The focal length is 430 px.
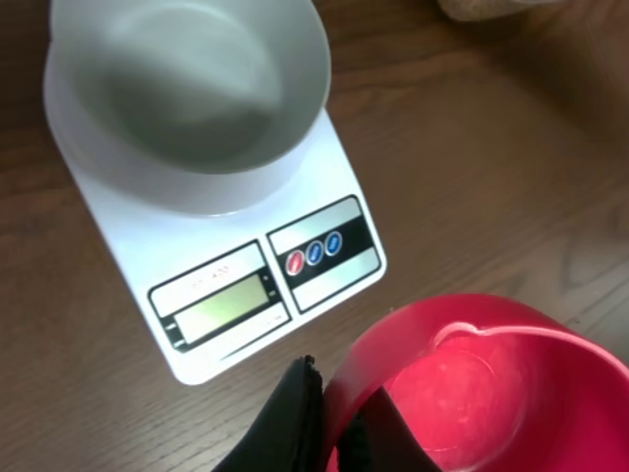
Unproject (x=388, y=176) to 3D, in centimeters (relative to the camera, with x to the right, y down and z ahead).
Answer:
(5.6, -4.5, 32.0)

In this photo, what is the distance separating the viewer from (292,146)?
7.86 inches

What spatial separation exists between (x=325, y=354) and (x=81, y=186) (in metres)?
0.177

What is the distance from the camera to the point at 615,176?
0.427 meters

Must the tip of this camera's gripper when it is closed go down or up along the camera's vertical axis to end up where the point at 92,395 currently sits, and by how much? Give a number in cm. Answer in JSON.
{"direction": "down", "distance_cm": 5.2}

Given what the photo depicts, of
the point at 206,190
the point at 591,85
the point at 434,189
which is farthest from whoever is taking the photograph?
the point at 591,85

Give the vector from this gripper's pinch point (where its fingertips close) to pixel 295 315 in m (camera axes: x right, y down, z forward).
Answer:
(-0.015, 0.016, 0.171)

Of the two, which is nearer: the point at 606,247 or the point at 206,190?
the point at 206,190

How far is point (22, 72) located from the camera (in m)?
0.238

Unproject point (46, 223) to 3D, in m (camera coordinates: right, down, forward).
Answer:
(-0.144, -0.007, 0.235)

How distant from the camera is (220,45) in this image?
0.779 feet

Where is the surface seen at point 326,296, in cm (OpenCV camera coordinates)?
(0.8, 3.9, 27.6)

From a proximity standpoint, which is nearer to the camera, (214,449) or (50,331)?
(50,331)

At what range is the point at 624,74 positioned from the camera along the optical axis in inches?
17.81

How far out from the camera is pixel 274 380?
0.896 feet

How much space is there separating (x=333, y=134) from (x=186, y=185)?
4.20 inches

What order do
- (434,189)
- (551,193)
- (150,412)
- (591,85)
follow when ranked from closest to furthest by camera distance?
(150,412) → (434,189) → (551,193) → (591,85)

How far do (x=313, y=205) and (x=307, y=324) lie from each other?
80 millimetres

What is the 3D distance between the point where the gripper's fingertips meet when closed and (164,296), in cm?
16.2

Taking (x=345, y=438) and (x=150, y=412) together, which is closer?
(x=345, y=438)

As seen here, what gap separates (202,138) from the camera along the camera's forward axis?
23.2 cm

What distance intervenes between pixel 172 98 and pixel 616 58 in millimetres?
481

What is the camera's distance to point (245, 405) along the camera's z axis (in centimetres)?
26.4

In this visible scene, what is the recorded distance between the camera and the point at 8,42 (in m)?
0.237

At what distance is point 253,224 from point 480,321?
0.191m

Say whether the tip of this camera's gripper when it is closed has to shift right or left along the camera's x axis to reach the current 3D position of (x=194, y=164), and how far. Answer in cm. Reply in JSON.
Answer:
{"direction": "left", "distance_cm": 6.4}

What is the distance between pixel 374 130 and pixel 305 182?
0.277 ft
